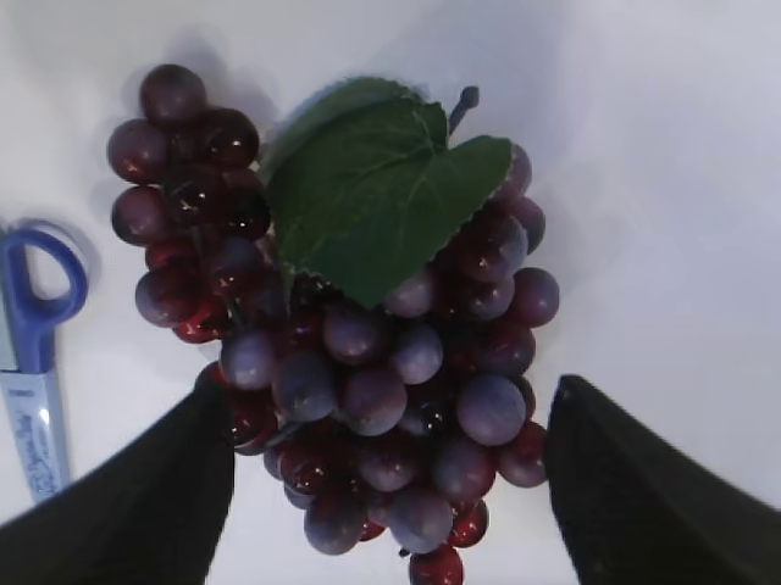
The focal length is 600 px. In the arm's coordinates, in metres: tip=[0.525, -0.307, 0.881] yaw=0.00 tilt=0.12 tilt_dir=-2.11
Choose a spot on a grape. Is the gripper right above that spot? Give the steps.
Grape: at (489, 407)
Spot straight below the gripper: (393, 292)
Gap right in the picture ≈ 0.026 m
Gap up in the picture ≈ -0.030 m
Picture right, in the arm's axes = (cos(yaw), sin(yaw)) = (cos(0.00), sin(0.00)) = (1.000, 0.000)
Picture up, in the arm's axes = (-sin(yaw), cos(yaw)) = (0.000, 1.000)
Move = gap right · picture right + gap up · picture up = 0.026 · (1.000, 0.000) + (-0.030) · (0.000, 1.000) = (0.026, -0.030) m
Target = tip + move = (0.525, -0.307) + (0.026, -0.030) = (0.551, -0.337) m
Length of the move = √(0.026² + (-0.030)²) = 0.040 m
Lined up (within 0.02 m)? 0.040 ≥ 0.02, so no
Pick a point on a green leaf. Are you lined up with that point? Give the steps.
Green leaf: at (372, 195)
Spot straight below the gripper: (393, 292)
Gap right in the picture ≈ -0.005 m
Gap up in the picture ≈ 0.026 m
Picture right, in the arm's axes = (cos(yaw), sin(yaw)) = (cos(0.00), sin(0.00)) = (1.000, 0.000)
Picture up, in the arm's axes = (-sin(yaw), cos(yaw)) = (0.000, 1.000)
Move = gap right · picture right + gap up · picture up = -0.005 · (1.000, 0.000) + 0.026 · (0.000, 1.000) = (-0.005, 0.026) m
Target = tip + move = (0.525, -0.307) + (-0.005, 0.026) = (0.520, -0.281) m
Length of the move = √((-0.005)² + 0.026²) = 0.026 m
Lined up (within 0.02 m)? 0.026 ≥ 0.02, so no
